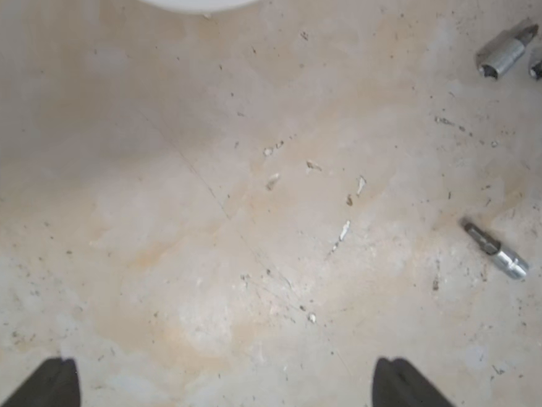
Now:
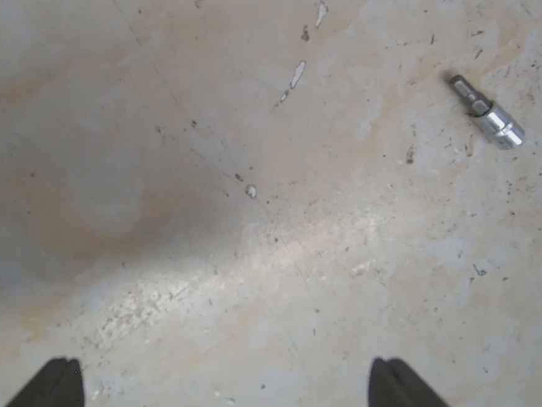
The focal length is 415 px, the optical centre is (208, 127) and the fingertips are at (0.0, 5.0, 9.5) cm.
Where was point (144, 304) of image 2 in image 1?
[235, 404]
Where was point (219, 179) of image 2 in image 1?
[287, 310]
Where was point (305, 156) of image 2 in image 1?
[352, 290]
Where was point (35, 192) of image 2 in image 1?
[157, 327]
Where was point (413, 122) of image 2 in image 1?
[437, 258]
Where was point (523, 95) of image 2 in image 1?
[527, 231]
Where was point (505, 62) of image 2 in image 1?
[511, 207]
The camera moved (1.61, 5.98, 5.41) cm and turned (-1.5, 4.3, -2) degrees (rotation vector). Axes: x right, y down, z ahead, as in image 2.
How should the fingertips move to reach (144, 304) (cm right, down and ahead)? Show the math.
Match in image 1: (235, 404)
Lens distortion: small, but non-square pixels can throw off triangulation
Depth by eye: about 14.6 cm
Right of the camera: about -2.2 cm
Down from the camera: about 5.8 cm
From the fingertips = (right, down, depth) - fingertips = (-2.2, 5.8, 14.6) - (0.0, 5.0, 9.5) = (-2.2, 0.8, 5.1) cm
Is that point where the fingertips would close? no
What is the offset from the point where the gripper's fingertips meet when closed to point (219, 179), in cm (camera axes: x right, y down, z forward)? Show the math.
Match in image 1: (287, 310)
Lens distortion: small, but non-square pixels can throw off triangulation
Depth by eye: about 14.6 cm
Right of the camera = (x - centre x) * depth / focal length = (219 - 208) * 14.6 / 415 = 0.4 cm
Down from the camera = (y - centre y) * depth / focal length = (179 - 127) * 14.6 / 415 = 1.8 cm
From the fingertips = (right, down, depth) - fingertips = (0.4, 1.8, 14.6) - (0.0, 5.0, 9.5) = (0.4, -3.2, 5.1) cm
Is that point where the fingertips would close? no
